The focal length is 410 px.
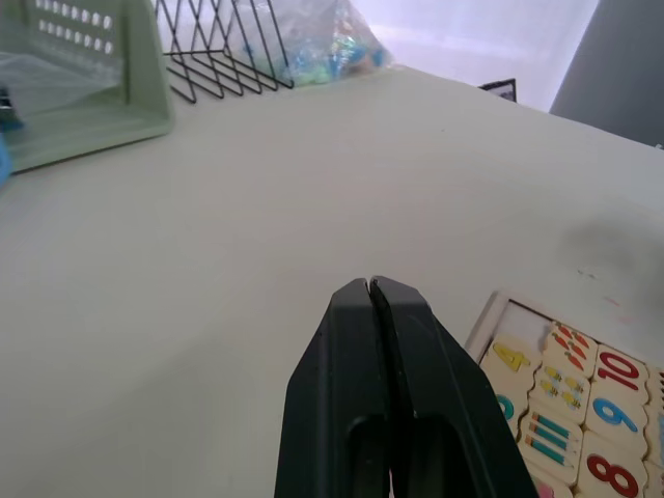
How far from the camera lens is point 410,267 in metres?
0.288

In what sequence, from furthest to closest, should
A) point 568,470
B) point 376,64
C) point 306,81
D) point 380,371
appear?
1. point 376,64
2. point 306,81
3. point 568,470
4. point 380,371

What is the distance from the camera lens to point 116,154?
13.50 inches

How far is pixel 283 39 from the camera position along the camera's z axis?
560 millimetres

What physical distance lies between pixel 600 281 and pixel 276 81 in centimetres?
46.0

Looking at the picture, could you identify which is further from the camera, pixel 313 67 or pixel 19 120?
pixel 313 67

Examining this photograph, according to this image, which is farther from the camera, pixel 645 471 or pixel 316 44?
pixel 316 44

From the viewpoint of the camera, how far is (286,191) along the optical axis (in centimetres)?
34.1

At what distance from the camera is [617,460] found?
7.40 inches

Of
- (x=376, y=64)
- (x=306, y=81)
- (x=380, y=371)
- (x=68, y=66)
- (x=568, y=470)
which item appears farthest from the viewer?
(x=376, y=64)

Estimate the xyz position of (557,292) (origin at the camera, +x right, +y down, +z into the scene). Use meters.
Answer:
(0.164, 0.030, 0.293)

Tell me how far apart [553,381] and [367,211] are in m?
0.181

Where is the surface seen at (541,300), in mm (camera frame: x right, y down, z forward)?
(146, 35, 283)

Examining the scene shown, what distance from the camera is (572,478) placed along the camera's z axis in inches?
6.97

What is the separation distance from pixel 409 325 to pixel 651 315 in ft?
1.000

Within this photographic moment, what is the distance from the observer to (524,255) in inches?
12.71

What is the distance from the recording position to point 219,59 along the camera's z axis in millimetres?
605

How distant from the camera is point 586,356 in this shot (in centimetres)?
23.8

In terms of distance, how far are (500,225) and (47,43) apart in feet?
1.664

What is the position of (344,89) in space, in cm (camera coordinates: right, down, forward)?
(1.9, -23.5, 59.4)

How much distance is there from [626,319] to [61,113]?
48.6 centimetres

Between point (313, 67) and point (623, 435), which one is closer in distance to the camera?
point (623, 435)

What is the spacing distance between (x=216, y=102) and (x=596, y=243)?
1.394ft
